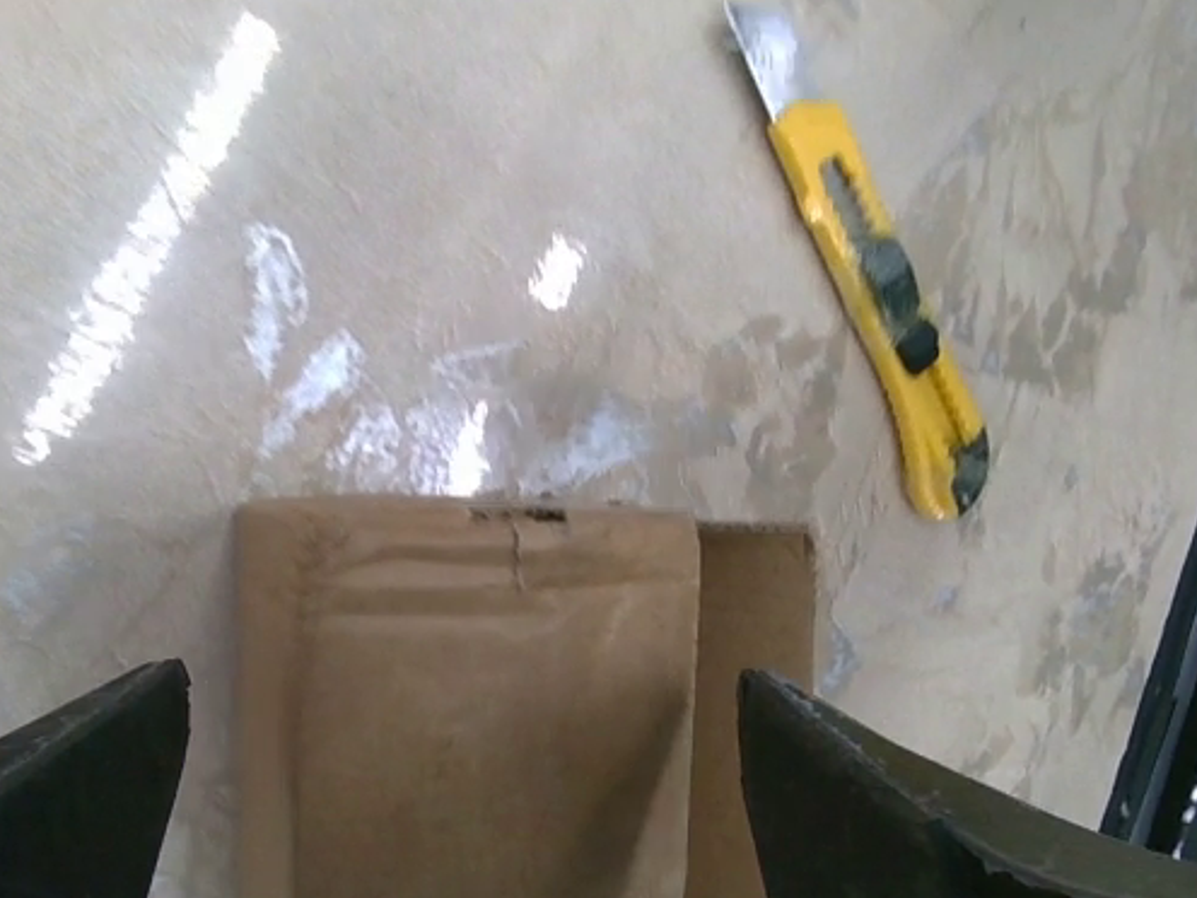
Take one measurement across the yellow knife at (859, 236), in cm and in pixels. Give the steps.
Actual span ≈ 15.3 cm
Edge pixels: (773, 14), (965, 509)
Apparent span = √((965 − 773)² + (509 − 14)²) = 531 px
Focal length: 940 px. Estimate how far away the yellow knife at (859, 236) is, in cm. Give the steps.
Distance from the camera = focal length × actual span ÷ apparent span = 940 × 15.3 ÷ 531 = 27.1 cm
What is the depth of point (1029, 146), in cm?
30.2
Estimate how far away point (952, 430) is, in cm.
28.0
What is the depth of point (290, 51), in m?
0.206
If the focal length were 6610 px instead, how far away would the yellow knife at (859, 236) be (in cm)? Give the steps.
Distance from the camera = focal length × actual span ÷ apparent span = 6610 × 15.3 ÷ 531 = 190.5 cm
